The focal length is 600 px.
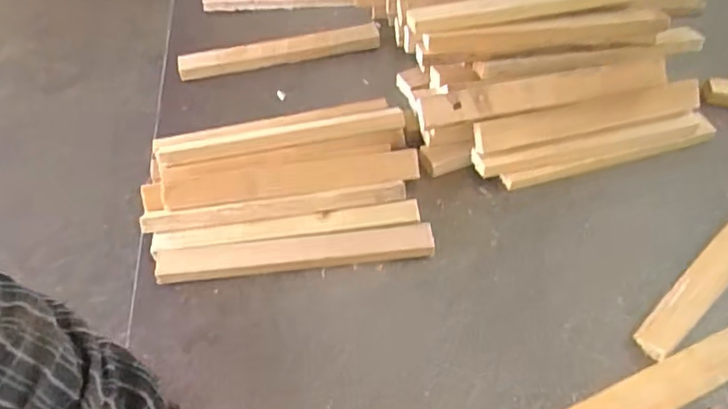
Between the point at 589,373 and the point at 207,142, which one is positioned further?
the point at 207,142

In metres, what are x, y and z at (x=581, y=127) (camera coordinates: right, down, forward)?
(0.255, -0.090, 0.708)

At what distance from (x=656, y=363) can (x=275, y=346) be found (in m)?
0.35

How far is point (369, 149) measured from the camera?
702mm

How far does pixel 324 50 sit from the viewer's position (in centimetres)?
85.6

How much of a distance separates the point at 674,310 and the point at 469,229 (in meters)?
0.22

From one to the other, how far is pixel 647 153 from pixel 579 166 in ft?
0.32

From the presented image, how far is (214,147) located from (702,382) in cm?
54.9

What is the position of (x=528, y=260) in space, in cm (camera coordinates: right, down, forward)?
(17.6, 6.0, 64.7)

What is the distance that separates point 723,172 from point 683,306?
0.23m

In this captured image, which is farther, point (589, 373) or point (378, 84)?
point (378, 84)

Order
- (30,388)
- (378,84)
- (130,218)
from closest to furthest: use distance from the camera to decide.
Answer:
(30,388) < (378,84) < (130,218)

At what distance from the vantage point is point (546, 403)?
54.4cm

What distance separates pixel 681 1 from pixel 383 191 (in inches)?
18.48

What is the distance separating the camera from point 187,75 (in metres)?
0.84

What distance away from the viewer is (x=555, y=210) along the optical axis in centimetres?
69.7

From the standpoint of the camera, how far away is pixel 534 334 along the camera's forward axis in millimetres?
585

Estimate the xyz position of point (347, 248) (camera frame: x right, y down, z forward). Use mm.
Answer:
(-17, 46, 632)

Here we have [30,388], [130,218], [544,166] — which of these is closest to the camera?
[30,388]

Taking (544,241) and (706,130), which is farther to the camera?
(706,130)

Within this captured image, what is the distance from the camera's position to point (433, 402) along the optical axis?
1.766 feet

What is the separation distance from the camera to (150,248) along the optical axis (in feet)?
2.12

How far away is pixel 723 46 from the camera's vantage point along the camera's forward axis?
142.8cm
